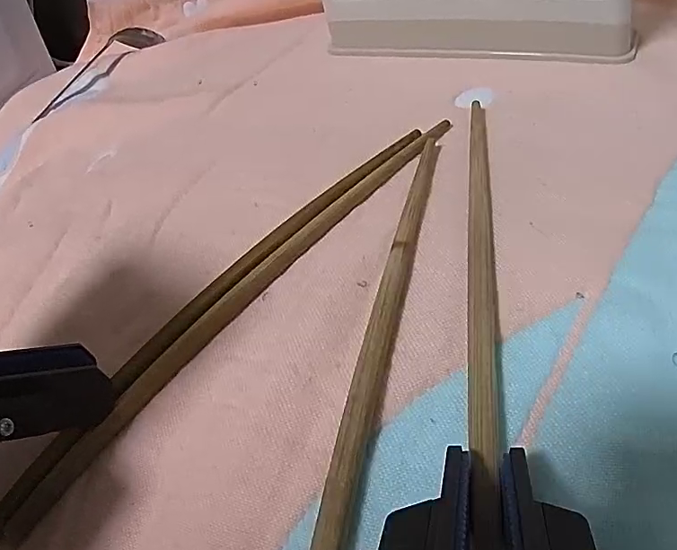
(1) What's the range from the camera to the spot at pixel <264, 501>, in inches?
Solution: 5.3
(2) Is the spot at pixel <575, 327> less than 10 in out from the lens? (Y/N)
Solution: Y
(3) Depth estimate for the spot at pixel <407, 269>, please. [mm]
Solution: 177
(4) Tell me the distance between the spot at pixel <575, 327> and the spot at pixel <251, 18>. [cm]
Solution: 41.6
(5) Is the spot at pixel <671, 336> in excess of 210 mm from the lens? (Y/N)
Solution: N
